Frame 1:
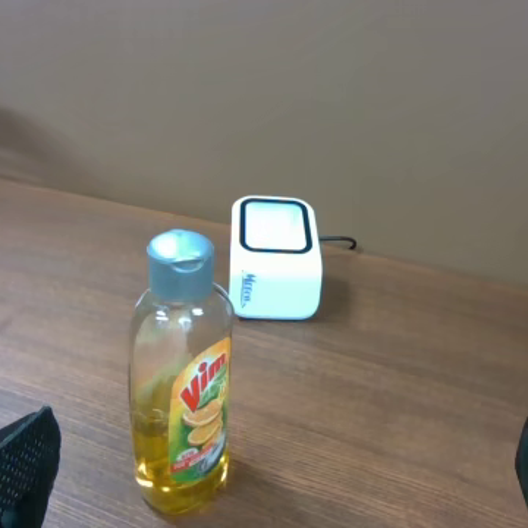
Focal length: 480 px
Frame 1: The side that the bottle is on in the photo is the left.
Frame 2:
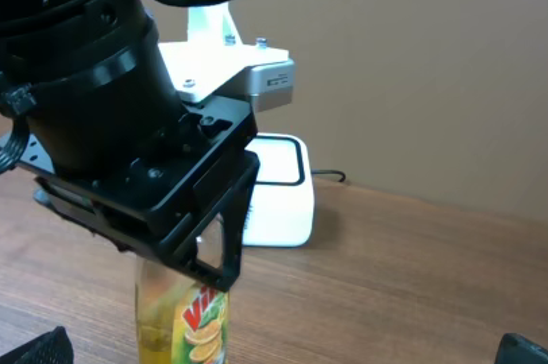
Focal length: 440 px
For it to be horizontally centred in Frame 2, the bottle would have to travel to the right.
